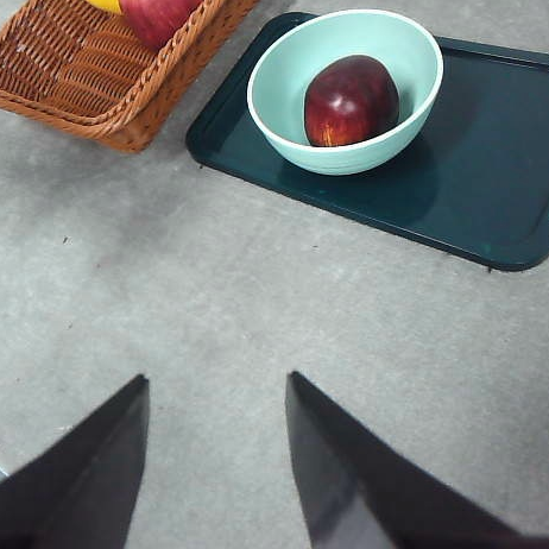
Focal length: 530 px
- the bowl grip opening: 0.117 m
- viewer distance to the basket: 0.515 m
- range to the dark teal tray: 0.335 m
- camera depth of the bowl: 0.356 m
